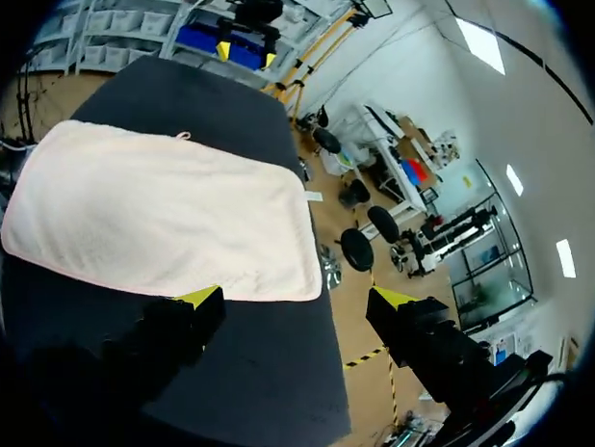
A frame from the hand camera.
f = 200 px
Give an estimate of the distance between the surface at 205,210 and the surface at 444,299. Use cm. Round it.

378cm

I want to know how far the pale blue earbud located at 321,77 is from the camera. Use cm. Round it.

I can't find the pale blue earbud in this picture.

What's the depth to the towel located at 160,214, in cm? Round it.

28cm

